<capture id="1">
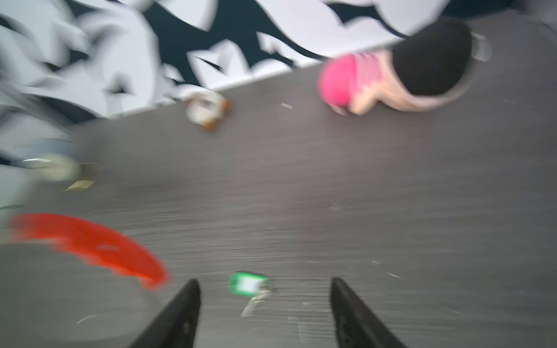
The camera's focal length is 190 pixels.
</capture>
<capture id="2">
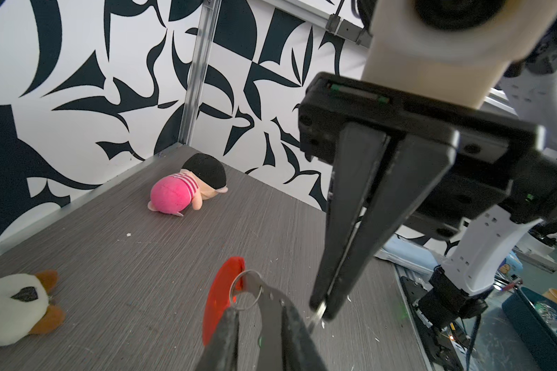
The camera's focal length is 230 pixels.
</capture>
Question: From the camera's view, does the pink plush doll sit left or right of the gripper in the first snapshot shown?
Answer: Right

